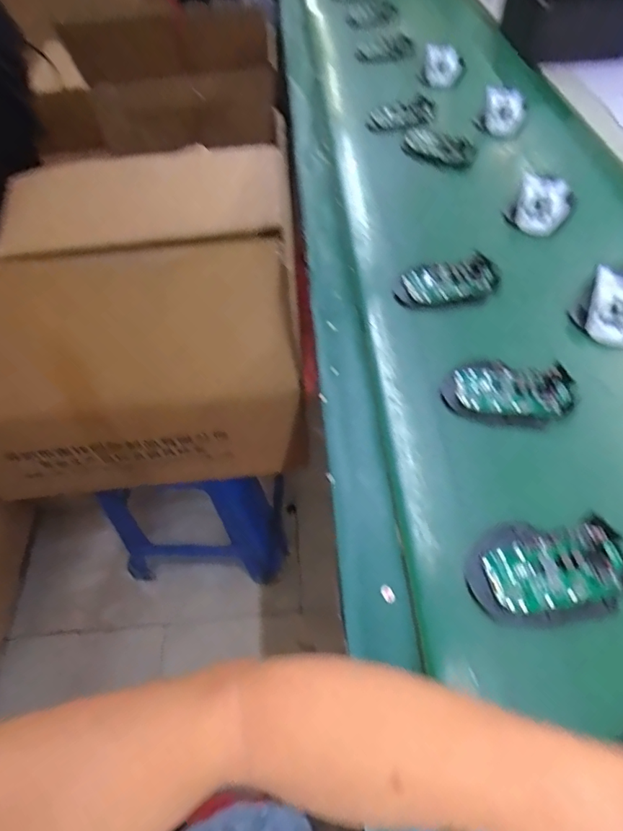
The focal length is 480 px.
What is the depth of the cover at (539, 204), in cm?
60.2
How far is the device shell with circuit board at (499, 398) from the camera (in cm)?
45.5
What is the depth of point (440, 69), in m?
0.843
